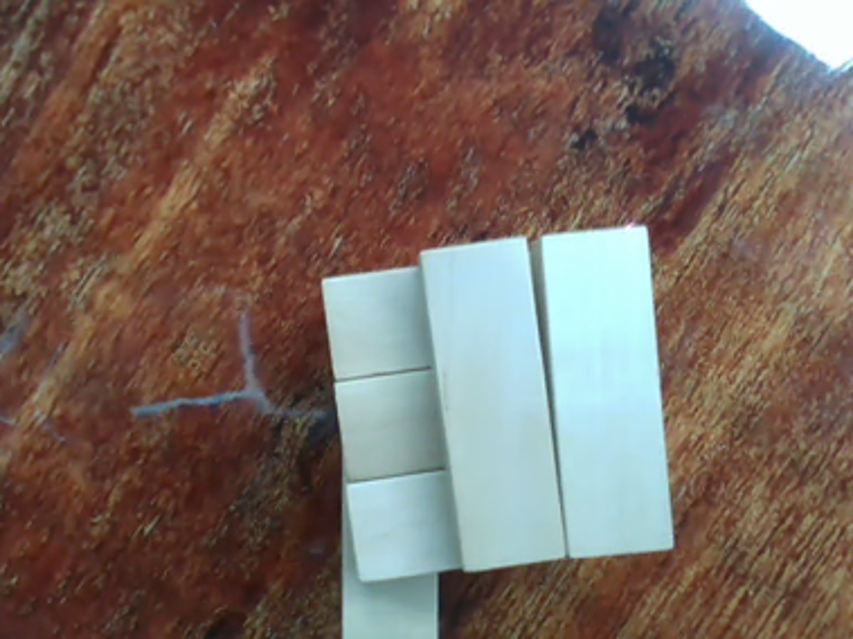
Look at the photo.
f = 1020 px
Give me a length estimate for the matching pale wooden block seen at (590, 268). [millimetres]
~75 mm
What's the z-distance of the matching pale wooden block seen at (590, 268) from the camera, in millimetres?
~235 mm
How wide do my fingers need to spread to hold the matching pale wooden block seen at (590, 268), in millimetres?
~25 mm
